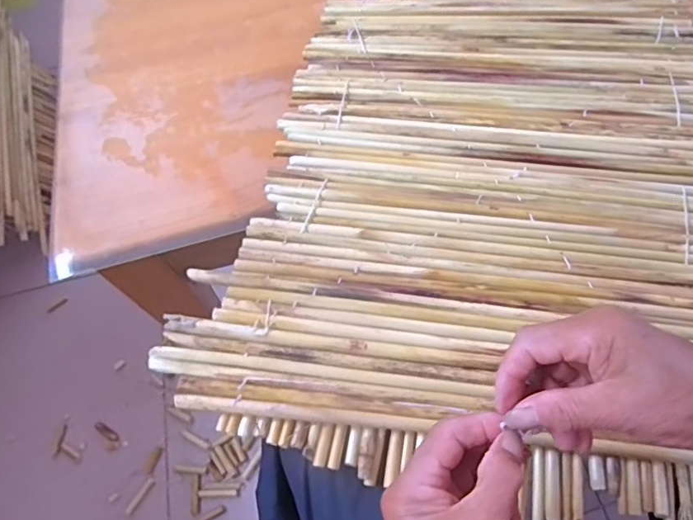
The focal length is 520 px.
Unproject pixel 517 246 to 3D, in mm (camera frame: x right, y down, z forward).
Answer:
(147, -12, 426)

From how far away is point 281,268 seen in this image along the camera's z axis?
0.433m

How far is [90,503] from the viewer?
812 mm

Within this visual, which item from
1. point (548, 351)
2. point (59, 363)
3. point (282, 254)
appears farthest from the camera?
point (59, 363)

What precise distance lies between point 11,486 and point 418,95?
0.804 meters

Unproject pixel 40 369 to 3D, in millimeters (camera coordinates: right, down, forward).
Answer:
(-472, 169, 909)

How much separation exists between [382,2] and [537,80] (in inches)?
8.16

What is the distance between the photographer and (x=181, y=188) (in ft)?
1.697

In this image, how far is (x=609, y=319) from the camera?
9.39 inches

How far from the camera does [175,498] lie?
2.639 ft

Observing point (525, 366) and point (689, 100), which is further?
point (689, 100)

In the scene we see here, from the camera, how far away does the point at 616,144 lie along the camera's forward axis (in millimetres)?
459

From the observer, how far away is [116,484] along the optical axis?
0.821m

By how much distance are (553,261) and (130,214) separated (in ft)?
1.250

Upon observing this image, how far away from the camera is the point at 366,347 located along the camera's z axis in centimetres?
39.8

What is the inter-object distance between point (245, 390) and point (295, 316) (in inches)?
2.48

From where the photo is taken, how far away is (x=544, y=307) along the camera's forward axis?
40.4cm

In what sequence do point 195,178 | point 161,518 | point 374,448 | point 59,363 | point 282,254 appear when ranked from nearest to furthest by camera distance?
1. point 374,448
2. point 282,254
3. point 195,178
4. point 161,518
5. point 59,363

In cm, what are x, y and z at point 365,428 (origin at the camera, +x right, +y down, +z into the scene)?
(1.6, 12.1, 38.4)

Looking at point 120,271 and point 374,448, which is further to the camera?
point 120,271

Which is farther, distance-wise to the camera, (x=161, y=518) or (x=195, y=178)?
(x=161, y=518)

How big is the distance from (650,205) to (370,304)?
0.864 ft

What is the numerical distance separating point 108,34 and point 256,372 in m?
0.466
